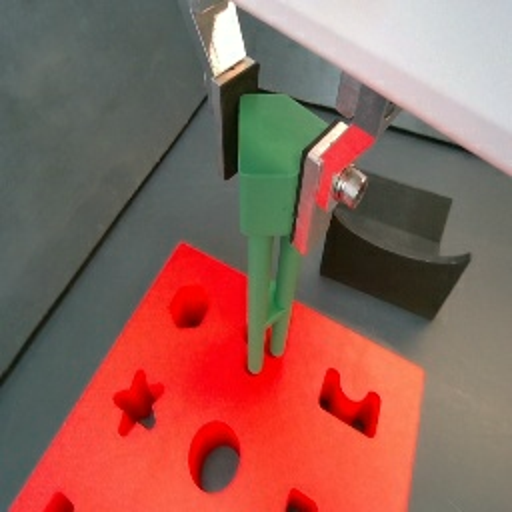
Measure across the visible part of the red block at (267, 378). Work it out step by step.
Real size ≈ 25.0 cm
Endpoints: (95, 378), (423, 378)
Size in pixels = 423 − 95 = 328 px
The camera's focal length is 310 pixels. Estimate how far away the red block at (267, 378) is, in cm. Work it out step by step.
Distance = focal length × real size ÷ size in pixels = 310 × 25.0 ÷ 328 = 23.6 cm
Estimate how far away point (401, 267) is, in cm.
28.9
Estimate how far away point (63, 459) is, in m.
0.214
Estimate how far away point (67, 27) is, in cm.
35.6
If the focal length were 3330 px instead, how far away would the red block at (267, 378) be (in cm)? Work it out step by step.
Distance = focal length × real size ÷ size in pixels = 3330 × 25.0 ÷ 328 = 253.8 cm
